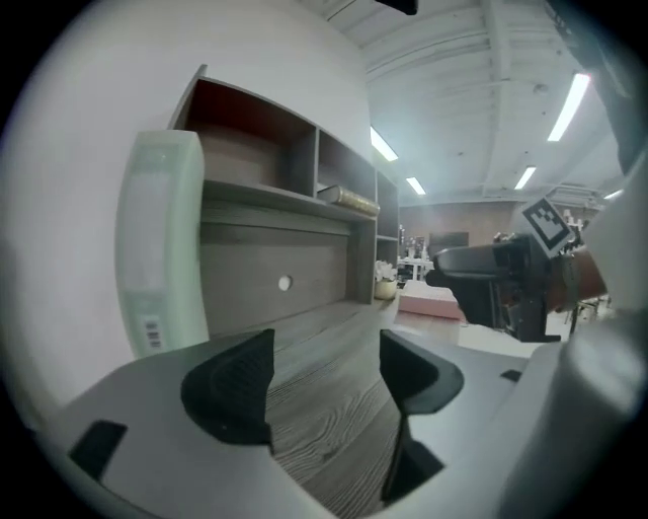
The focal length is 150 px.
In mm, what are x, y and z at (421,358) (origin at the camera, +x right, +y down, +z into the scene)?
(38, 40, 49)

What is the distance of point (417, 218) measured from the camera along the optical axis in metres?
4.39

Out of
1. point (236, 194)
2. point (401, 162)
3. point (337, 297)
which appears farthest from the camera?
point (401, 162)

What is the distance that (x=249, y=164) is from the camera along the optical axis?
34.6 cm

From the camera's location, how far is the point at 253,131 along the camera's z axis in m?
0.32

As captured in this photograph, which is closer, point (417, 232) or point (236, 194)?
point (236, 194)

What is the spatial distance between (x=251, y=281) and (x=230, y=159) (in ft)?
1.06

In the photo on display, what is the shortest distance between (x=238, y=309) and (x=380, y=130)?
2963 mm

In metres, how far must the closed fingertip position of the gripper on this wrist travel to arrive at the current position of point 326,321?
0.36

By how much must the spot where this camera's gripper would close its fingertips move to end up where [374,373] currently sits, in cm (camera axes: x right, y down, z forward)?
(7.9, 15.8, 12.6)

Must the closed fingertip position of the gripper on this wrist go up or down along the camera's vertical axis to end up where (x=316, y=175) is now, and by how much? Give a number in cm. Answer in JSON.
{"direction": "up", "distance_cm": 25.5}

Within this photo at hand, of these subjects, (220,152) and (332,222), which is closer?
(220,152)

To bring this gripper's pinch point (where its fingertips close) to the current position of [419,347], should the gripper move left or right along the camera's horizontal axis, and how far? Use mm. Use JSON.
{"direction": "right", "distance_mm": 34}

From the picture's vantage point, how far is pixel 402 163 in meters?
2.83

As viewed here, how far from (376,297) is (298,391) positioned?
53.1 cm

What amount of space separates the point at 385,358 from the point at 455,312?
52.0 cm

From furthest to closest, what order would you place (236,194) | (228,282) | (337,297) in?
(337,297) > (228,282) > (236,194)

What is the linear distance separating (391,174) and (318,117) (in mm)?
3638

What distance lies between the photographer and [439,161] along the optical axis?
243.8 centimetres

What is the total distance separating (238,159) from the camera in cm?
32.3

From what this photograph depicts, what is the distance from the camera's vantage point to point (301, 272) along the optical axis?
0.50m

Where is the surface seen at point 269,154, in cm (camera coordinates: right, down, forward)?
(-16.5, -30.4, 37.9)

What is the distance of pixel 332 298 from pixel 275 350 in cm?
35.0

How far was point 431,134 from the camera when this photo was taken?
178.9 cm

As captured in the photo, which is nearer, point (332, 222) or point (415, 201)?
point (332, 222)

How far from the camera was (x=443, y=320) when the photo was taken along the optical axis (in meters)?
0.40

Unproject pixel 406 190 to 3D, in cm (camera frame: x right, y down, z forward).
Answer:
(242.2, -208.8, 410.0)
